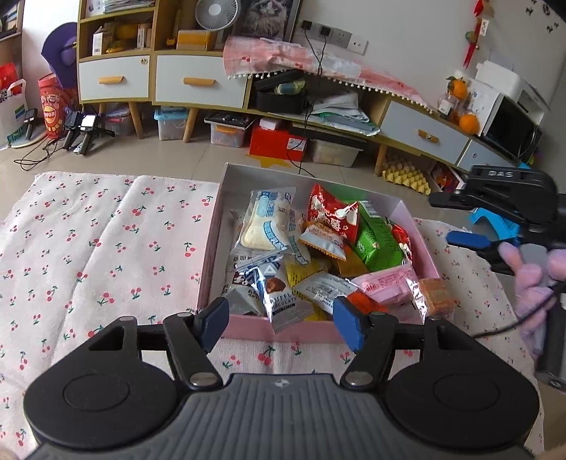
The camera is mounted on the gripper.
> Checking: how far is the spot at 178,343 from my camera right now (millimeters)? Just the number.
76
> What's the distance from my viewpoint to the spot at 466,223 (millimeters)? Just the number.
1099
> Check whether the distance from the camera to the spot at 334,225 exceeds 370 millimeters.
no
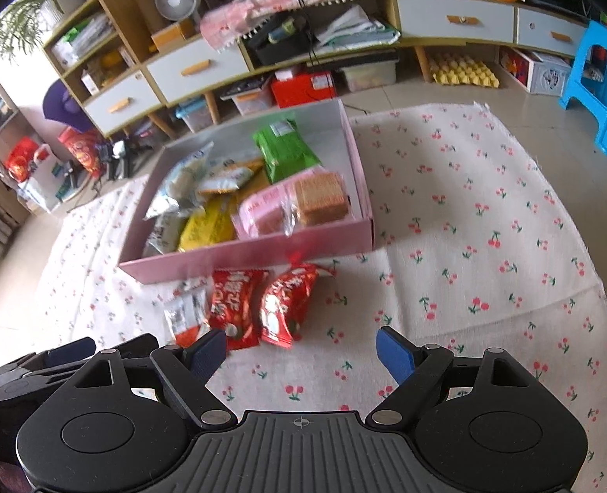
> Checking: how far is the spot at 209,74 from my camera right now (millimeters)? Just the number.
890
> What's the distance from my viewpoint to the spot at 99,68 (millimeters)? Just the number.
852
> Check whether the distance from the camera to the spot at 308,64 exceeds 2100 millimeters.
no
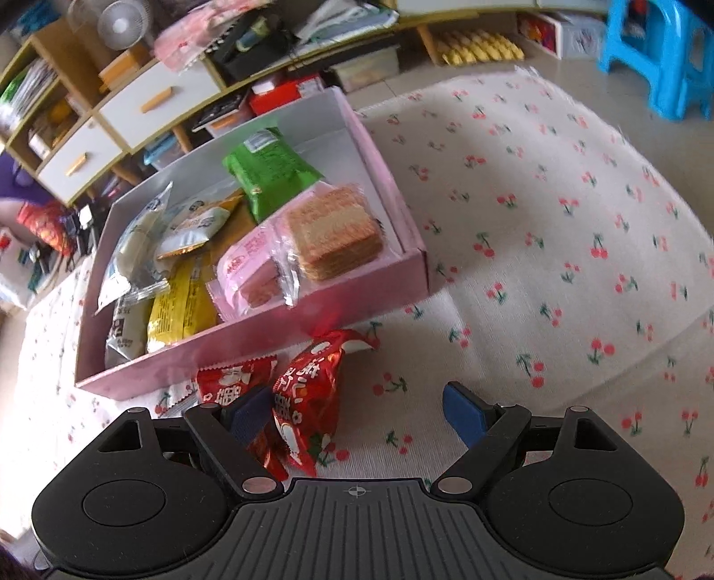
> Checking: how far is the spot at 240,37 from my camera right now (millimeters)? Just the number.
605
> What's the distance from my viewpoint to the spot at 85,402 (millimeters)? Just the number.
219
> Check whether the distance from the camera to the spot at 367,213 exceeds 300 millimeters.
no
